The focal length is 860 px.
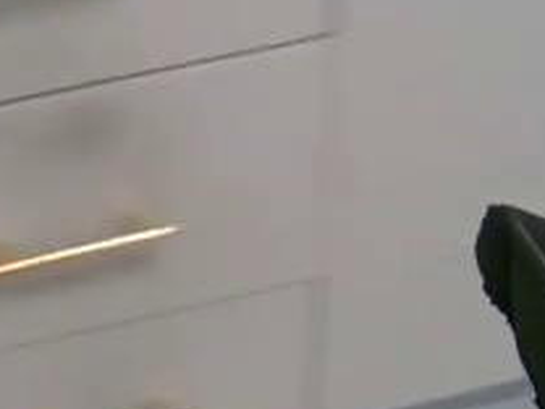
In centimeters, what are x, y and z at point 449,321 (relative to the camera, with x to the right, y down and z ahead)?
(16.4, 11.4, 87.4)

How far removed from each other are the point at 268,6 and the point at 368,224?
0.775 ft

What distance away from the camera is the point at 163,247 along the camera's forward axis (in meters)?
0.67

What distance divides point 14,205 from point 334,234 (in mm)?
272

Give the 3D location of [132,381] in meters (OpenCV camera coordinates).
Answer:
(-0.126, 0.159, 0.755)

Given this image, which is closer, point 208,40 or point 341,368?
point 208,40

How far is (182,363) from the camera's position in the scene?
766 millimetres

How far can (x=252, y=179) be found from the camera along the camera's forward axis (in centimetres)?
66.4

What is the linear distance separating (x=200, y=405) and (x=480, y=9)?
1.389ft

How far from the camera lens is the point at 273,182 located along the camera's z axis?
67.4cm

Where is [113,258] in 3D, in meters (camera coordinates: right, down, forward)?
(-0.124, 0.042, 0.659)

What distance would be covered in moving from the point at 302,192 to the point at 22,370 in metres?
0.28

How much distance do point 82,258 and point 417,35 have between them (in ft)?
0.95

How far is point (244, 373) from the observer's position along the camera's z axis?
80.9cm

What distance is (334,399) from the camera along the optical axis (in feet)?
2.92

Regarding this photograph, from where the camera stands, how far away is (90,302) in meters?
0.68

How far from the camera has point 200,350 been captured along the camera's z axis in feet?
2.50

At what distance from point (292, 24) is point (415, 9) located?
9.0 cm

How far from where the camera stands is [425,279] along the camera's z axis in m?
0.82
